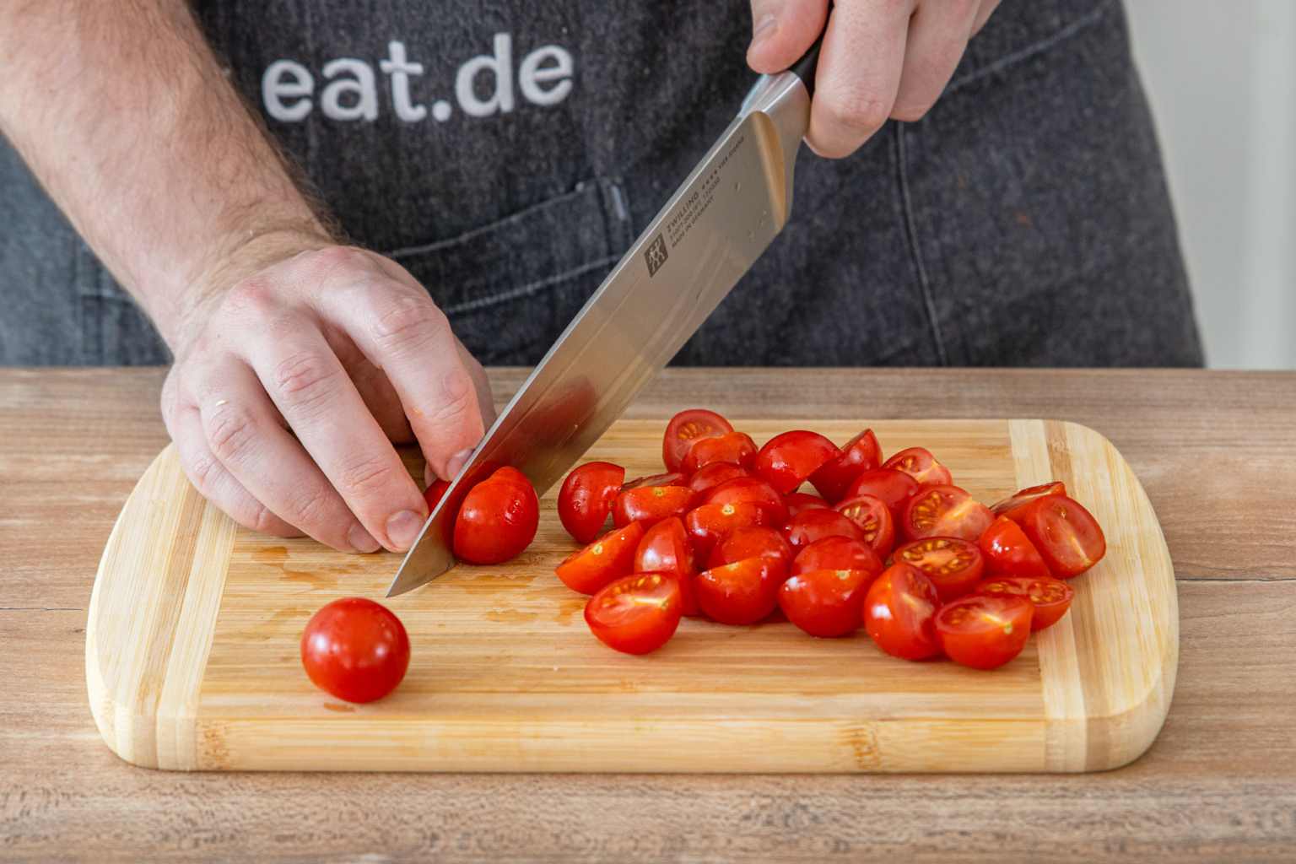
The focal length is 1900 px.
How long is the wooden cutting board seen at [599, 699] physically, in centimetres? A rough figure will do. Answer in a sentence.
End to end, the wooden cutting board seen at [599, 699] spans about 31 cm.
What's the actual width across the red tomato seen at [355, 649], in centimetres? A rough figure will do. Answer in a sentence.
Width-wise, the red tomato seen at [355, 649] comes in at 3 cm.
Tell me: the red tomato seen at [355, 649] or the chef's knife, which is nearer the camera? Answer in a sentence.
For the red tomato seen at [355, 649] versus the chef's knife, closer to the camera is the red tomato.
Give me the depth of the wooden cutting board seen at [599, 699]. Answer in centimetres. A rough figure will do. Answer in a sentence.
The wooden cutting board seen at [599, 699] is at a depth of 54 cm.
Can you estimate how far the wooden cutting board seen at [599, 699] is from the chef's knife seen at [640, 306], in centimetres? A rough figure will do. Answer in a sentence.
The straight-line distance between the chef's knife seen at [640, 306] and the wooden cutting board seen at [599, 699] is 15 cm.
